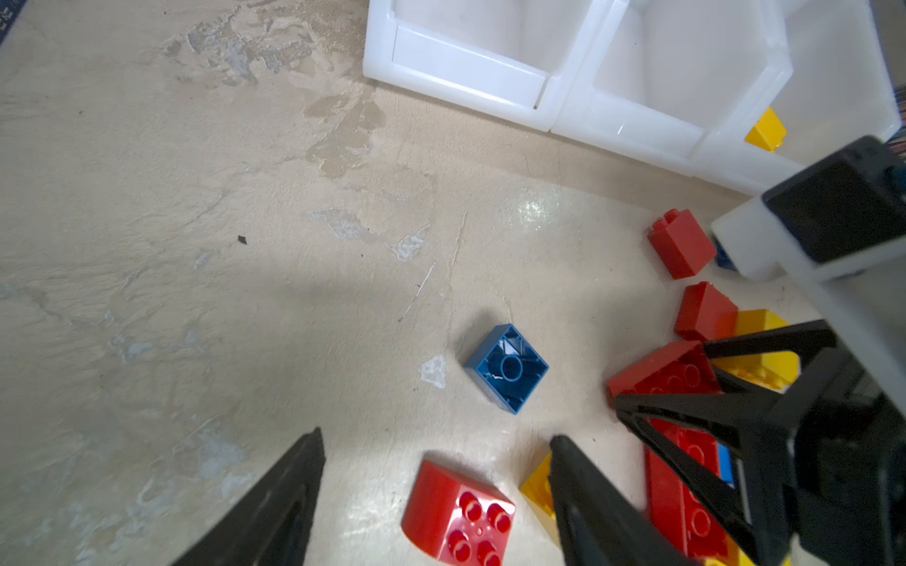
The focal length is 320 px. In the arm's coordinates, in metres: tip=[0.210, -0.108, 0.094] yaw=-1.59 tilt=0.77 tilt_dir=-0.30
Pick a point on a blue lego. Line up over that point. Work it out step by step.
Blue lego: pixel (505, 366)
Spot straight below the gripper: (393, 417)
Offset right in the image ≈ 0.061 m
Offset up in the image ≈ 0.024 m
Image right, in the arm's axes = (cos(yaw), sin(yaw)) = (cos(-1.59), sin(-1.59)) = (-0.019, -1.000)
Image up, in the arm's axes = (-sin(yaw), cos(yaw)) = (1.000, -0.019)
Move = offset right * image right + offset up * image up = 0.061 * (-0.019, -1.000) + 0.024 * (1.000, -0.019) = (0.023, -0.061) m
New position = tip + move = (0.210, -0.108) + (0.023, -0.061) = (0.233, -0.169) m
Distance to move = sqrt(0.023^2 + (-0.061)^2) = 0.065 m
Lined up to begin with (within 0.02 m)? 0.065 >= 0.02, so no
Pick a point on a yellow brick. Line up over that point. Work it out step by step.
Yellow brick: pixel (766, 136)
Spot straight below the gripper: (393, 417)
Offset right in the image ≈ 0.284 m
Offset up in the image ≈ 0.189 m
Image right, in the arm's axes = (cos(yaw), sin(yaw)) = (cos(-1.59), sin(-1.59)) = (-0.019, -1.000)
Image up, in the arm's axes = (-sin(yaw), cos(yaw)) = (1.000, -0.019)
Move = offset right * image right + offset up * image up = 0.284 * (-0.019, -1.000) + 0.189 * (1.000, -0.019) = (0.184, -0.288) m
New position = tip + move = (0.210, -0.108) + (0.184, -0.288) = (0.394, -0.396) m
Distance to move = sqrt(0.184^2 + (-0.288)^2) = 0.342 m
Lined up to begin with (within 0.02 m)? 0.342 >= 0.02, so no
